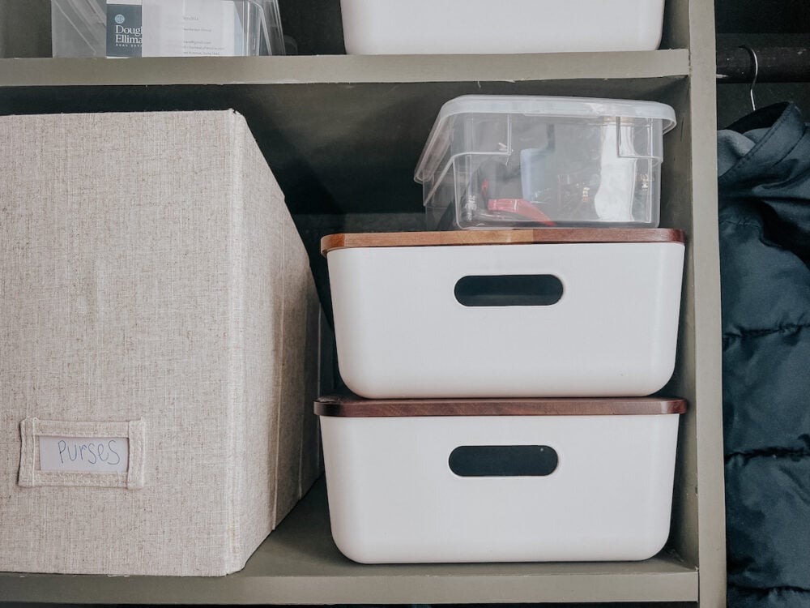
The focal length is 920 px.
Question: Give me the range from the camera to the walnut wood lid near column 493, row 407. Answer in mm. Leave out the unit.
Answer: 688

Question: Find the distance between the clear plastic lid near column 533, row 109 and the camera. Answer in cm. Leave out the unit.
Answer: 70.9

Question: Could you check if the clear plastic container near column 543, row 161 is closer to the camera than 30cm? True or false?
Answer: false

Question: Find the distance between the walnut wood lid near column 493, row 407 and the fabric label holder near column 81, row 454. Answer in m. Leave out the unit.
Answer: 0.299

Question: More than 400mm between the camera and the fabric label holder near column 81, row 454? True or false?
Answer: true

